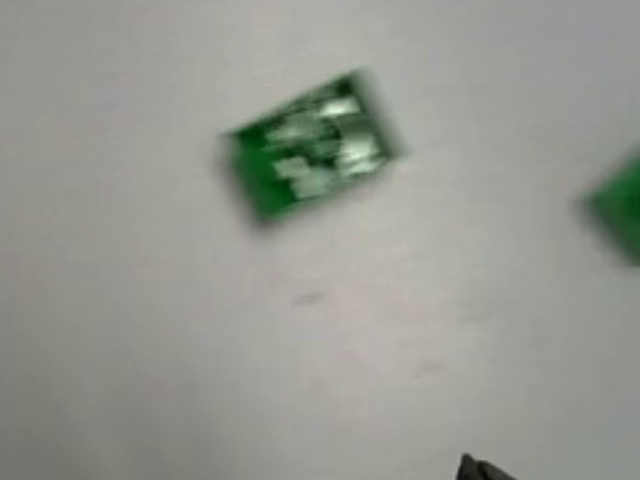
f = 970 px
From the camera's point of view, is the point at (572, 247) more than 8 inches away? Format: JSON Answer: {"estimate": true}
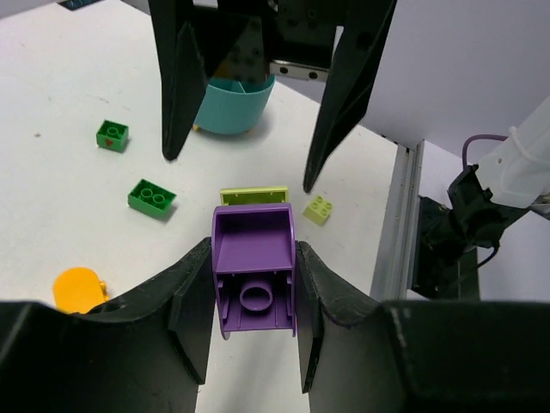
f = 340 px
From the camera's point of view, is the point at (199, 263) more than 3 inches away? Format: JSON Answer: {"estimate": true}
